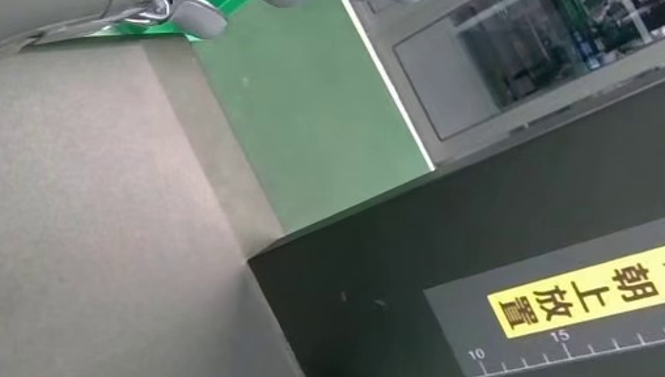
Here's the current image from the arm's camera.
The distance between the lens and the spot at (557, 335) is 26 cm.
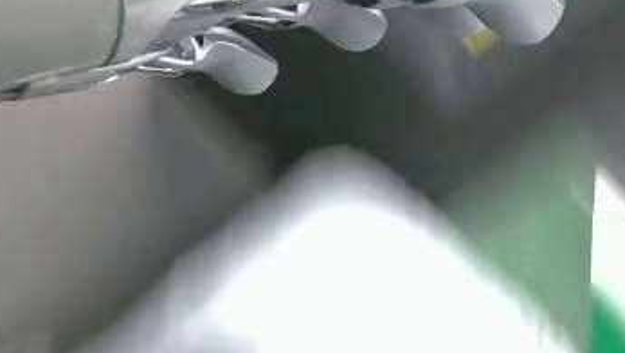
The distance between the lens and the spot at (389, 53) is 32 cm.
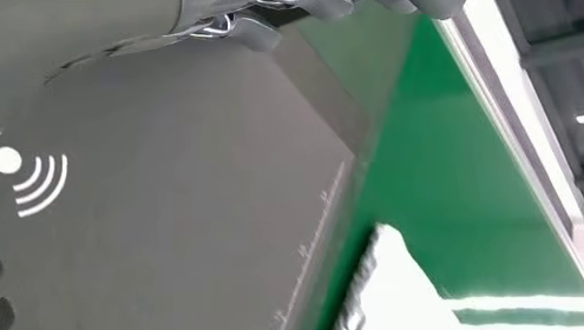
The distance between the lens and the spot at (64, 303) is 25 cm.
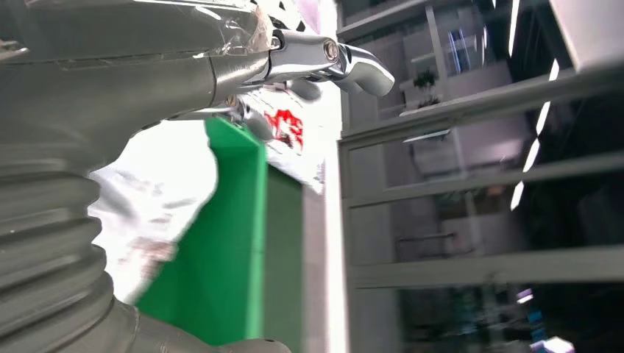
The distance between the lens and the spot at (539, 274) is 208 cm.
